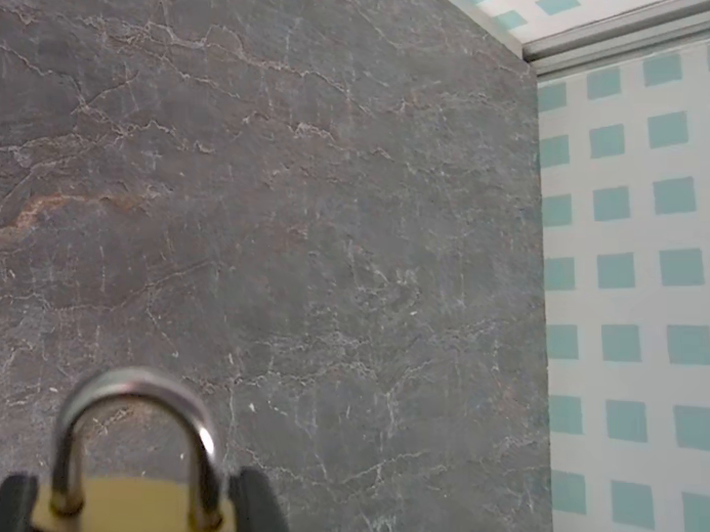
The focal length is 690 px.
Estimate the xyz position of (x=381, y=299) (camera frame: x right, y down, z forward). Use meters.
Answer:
(0.013, 0.019, 0.533)

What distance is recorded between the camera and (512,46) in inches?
29.62

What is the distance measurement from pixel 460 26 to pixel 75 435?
0.64m

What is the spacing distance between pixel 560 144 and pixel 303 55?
38.4 cm

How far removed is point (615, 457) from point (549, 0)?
1.271 ft

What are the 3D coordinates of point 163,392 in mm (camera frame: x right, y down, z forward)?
(-22, 14, 81)

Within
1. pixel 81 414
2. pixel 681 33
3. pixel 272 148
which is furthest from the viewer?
pixel 681 33

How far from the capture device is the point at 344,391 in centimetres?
49.3

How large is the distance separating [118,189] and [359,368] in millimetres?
216

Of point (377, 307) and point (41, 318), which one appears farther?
point (377, 307)

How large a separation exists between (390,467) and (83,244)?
27.2cm

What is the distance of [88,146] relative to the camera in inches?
13.44

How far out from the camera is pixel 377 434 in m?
0.52

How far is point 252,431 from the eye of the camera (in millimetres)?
424

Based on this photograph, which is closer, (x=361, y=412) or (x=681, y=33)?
(x=361, y=412)

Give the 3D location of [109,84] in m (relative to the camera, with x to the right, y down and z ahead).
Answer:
(-0.132, -0.092, 0.354)

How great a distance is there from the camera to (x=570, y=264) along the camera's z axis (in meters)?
0.77

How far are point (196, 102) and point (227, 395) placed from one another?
16.1 centimetres

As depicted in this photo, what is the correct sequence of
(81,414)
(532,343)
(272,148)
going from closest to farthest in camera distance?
(81,414)
(272,148)
(532,343)

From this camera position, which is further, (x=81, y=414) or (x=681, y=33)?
(x=681, y=33)

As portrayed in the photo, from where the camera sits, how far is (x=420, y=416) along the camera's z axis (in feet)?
1.82

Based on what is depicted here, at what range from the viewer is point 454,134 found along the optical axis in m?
0.64

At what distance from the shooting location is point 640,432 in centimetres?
70.9
